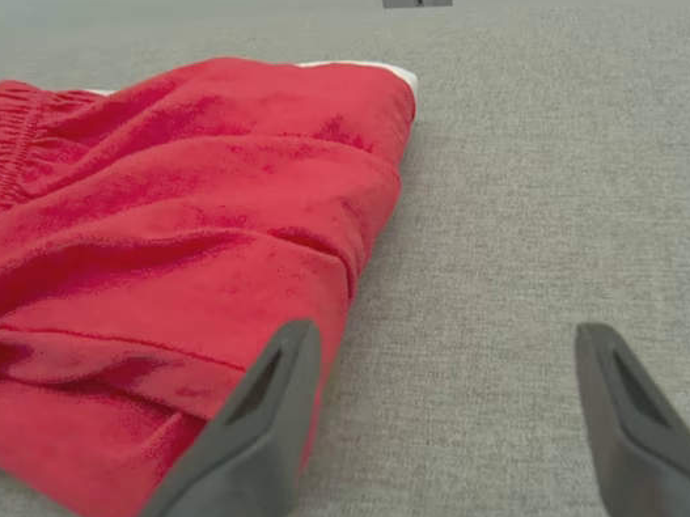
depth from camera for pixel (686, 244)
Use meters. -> 0.189 m
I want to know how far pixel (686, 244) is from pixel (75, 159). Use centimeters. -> 19.1 cm
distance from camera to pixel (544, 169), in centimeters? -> 22.9 cm
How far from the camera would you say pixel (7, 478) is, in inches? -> 7.2 in
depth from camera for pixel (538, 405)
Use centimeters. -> 16.1 cm
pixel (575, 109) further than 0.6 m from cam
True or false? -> False
